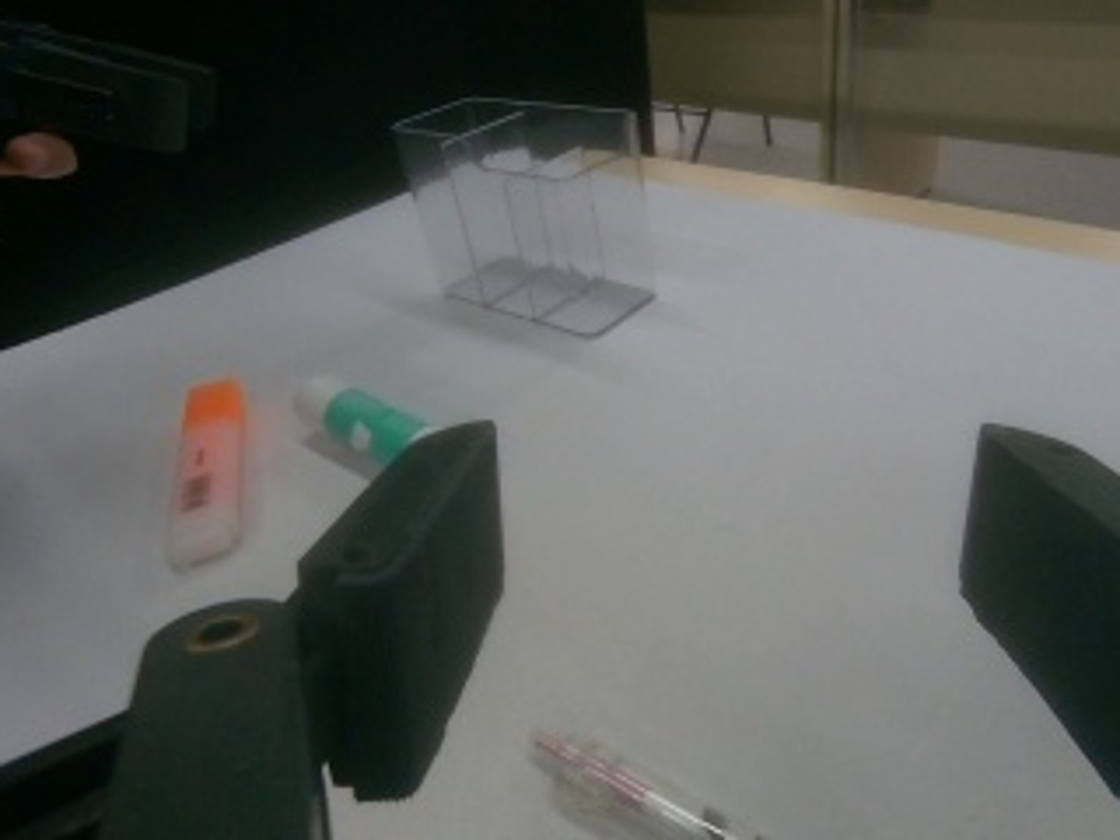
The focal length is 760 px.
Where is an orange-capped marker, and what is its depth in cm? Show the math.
Position in the image: (208, 467)
Endpoints: (175, 472), (238, 475)
Size in the image = √((238 - 175)² + (475 - 472)²) = 63 px
True size ≈ 2.5 cm
Distance from the camera = focal length × true size / size in the image = 760 × 2.5 / 63 = 30.2 cm
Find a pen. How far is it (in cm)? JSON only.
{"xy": [617, 785], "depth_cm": 20.0}
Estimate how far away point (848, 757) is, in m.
0.20
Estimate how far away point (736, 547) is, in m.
0.27
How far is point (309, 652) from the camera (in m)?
0.07
